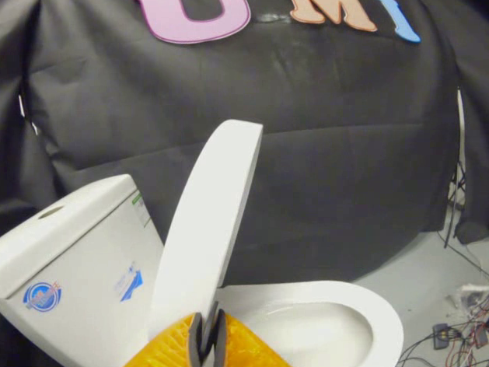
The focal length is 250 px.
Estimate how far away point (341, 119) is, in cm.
51.9
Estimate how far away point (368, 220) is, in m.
0.631
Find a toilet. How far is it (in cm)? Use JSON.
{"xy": [79, 275], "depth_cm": 24.8}
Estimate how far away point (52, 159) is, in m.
0.494
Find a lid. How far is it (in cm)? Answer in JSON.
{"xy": [218, 186], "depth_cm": 13.0}
